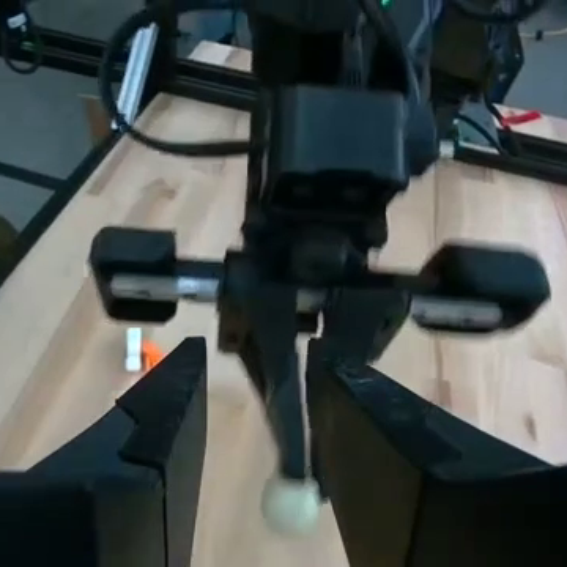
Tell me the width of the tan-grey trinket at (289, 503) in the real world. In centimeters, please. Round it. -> Approx. 2 centimeters
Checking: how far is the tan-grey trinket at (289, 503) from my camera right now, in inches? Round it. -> Approx. 7 inches
